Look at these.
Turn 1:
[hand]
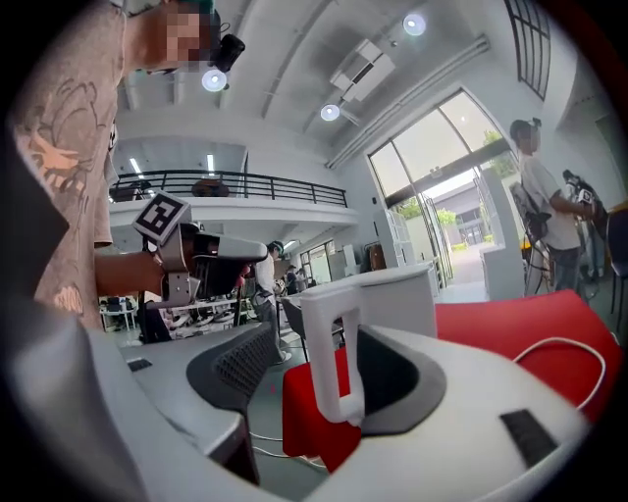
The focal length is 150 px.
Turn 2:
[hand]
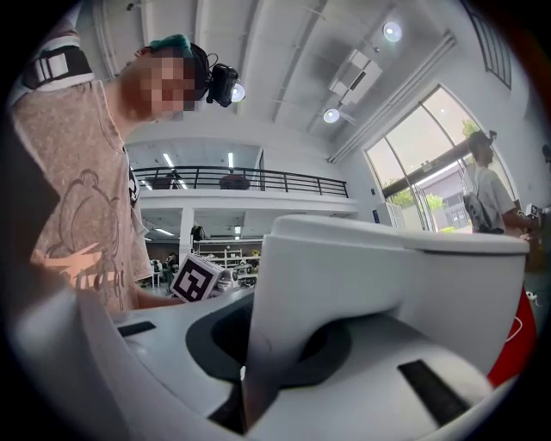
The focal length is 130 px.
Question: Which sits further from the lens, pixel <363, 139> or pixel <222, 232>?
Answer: Pixel <222, 232> is farther.

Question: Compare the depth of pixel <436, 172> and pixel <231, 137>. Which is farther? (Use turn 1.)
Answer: Pixel <231, 137> is more distant.

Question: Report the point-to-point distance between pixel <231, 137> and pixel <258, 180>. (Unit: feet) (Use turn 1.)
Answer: Straight line: 5.0ft.

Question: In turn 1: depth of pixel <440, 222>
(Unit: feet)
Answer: Somewhere near 9.8ft.

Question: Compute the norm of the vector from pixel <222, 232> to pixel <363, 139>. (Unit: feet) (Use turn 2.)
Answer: Roughly 21.4ft.

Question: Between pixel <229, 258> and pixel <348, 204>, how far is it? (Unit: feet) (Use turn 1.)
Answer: Estimated: 16.4ft.

